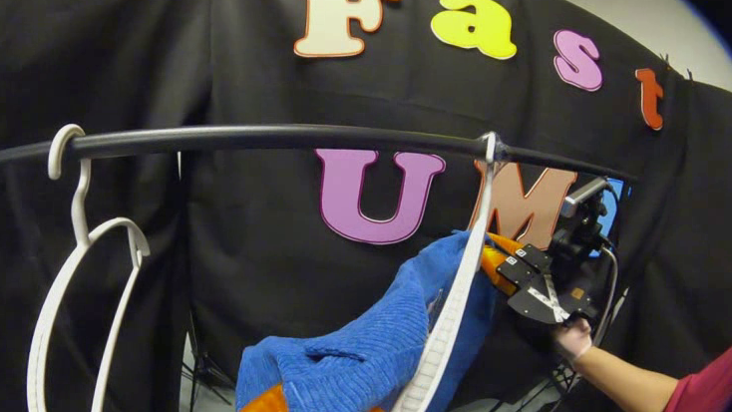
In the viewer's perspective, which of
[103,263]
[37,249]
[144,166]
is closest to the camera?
[37,249]

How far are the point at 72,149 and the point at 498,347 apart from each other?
1.162 m

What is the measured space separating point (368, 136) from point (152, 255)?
69.0 centimetres

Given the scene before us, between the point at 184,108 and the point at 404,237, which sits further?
the point at 404,237

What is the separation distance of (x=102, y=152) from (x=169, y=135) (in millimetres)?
47

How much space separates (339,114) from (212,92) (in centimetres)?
33.2

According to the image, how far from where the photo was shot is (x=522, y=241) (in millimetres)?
853

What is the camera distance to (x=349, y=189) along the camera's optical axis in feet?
2.622

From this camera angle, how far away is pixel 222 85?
0.699 metres

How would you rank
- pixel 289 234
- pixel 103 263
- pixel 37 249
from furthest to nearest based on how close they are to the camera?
pixel 289 234 → pixel 103 263 → pixel 37 249

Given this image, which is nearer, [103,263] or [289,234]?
[103,263]

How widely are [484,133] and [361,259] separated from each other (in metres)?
0.511

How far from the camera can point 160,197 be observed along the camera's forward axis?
667mm

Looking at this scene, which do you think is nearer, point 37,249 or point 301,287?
point 37,249

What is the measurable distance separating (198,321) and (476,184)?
1007 millimetres

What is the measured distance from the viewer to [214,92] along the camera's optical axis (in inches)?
27.67

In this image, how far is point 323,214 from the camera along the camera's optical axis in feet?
2.688

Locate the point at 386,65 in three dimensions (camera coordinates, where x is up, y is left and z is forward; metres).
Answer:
(0.388, -0.063, 0.711)

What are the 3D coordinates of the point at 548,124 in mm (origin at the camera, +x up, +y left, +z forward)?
(268, -523, 773)

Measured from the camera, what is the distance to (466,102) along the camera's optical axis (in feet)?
2.462

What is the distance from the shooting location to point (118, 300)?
0.499 meters

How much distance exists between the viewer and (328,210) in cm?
81.4

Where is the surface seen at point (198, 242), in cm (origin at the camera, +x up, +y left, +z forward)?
(-11.4, 47.0, 80.7)
